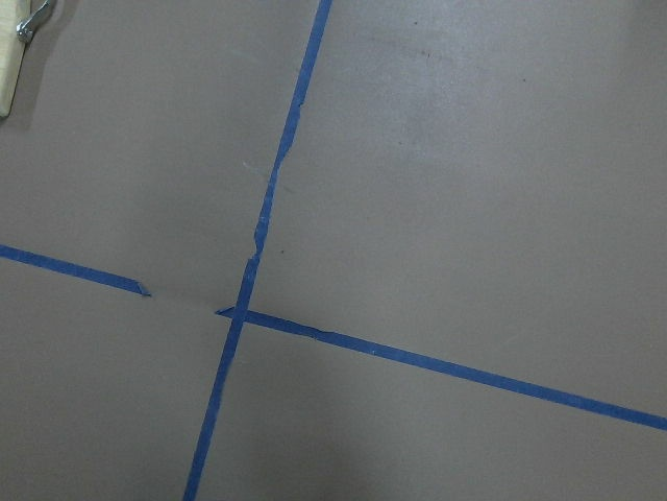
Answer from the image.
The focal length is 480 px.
Question: What's the camera's distance to pixel column 347, row 110?
Answer: About 15.5 inches.

Question: What is the direct line distance between pixel column 75, row 355 and pixel column 396, row 255?
Answer: The distance is about 10.7 inches.

Question: What depth would a depth sensor at the camera report for pixel column 618, row 215?
Answer: The camera is 15.5 inches from pixel column 618, row 215.

Question: How far is pixel column 263, row 466 from me, looking through this camera?
Answer: It's 15.2 inches away.

Question: Let me know the depth of pixel column 181, row 391.
Answer: Its depth is about 15.3 inches.

